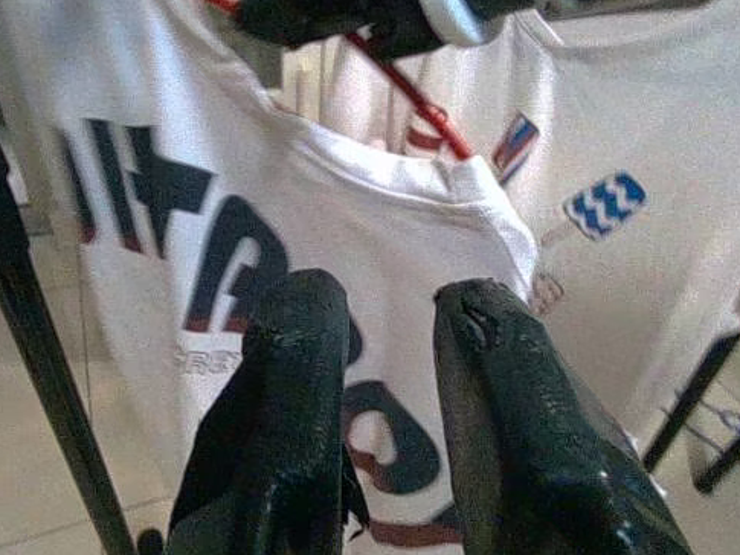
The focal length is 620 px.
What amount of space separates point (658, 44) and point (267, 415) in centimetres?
38.5

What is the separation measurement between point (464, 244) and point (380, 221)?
0.045 meters

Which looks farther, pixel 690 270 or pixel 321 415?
pixel 690 270

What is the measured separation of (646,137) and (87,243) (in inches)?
15.45

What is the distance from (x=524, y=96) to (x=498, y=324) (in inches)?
14.81

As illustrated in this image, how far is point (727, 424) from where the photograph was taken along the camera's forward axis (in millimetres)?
1045

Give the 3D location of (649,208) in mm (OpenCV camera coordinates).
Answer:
(182, -45, 408)

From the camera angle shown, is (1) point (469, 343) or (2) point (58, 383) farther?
(2) point (58, 383)

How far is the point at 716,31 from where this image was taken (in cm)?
35.0

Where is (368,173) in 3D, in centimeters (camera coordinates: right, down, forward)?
(-0.1, -4.7, 27.4)

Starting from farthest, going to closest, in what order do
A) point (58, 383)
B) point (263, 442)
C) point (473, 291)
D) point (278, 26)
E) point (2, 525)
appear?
point (2, 525)
point (58, 383)
point (278, 26)
point (473, 291)
point (263, 442)

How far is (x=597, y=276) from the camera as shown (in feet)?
1.434

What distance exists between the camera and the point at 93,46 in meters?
0.350

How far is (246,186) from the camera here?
1.151 feet

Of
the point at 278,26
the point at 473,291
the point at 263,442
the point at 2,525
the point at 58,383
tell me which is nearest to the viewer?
the point at 263,442

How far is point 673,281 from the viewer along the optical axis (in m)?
0.412

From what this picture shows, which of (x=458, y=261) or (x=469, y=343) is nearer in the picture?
(x=469, y=343)

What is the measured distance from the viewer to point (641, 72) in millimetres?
380

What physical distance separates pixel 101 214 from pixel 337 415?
0.401m

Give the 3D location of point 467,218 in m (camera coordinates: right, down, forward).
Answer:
(0.039, -0.024, 0.251)

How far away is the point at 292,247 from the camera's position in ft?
1.158

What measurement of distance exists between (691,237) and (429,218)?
225mm

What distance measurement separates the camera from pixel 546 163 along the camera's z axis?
1.424 feet
